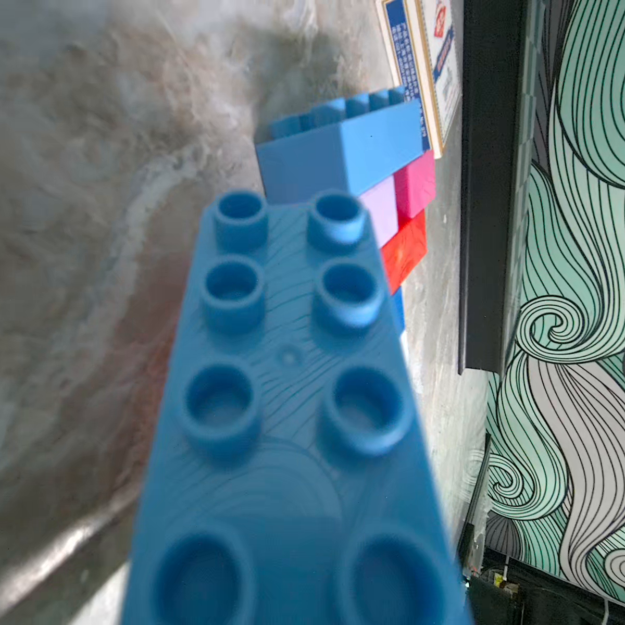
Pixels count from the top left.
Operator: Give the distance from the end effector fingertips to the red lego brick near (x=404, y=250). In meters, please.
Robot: Roughly 0.102 meters
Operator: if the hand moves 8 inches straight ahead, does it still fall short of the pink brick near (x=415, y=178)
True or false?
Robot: False
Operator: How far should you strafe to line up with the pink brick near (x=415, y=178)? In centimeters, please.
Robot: Right by 5.6 centimeters
